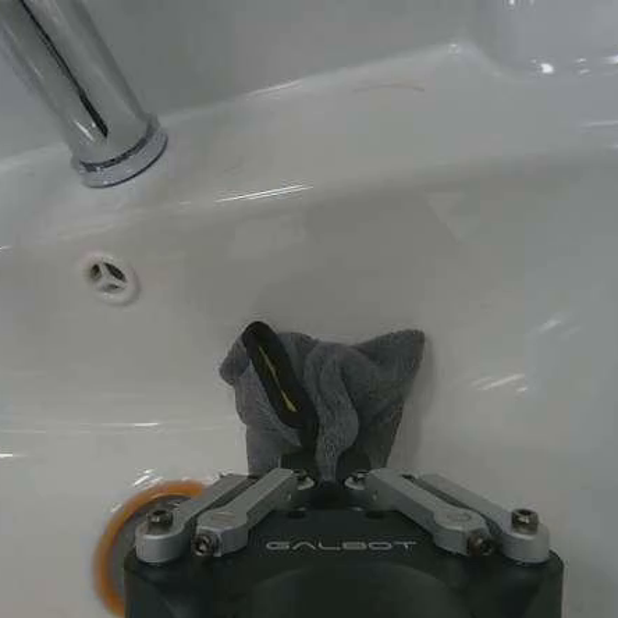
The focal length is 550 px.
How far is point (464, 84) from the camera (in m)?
0.233
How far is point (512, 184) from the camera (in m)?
0.196
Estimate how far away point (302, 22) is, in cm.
25.7
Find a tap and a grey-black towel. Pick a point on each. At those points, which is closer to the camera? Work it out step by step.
Tap: at (80, 84), depth ≈ 24.2 cm
Grey-black towel: at (330, 377), depth ≈ 20.7 cm
Comparison: 20.7 < 24.2
Closer to the camera: grey-black towel
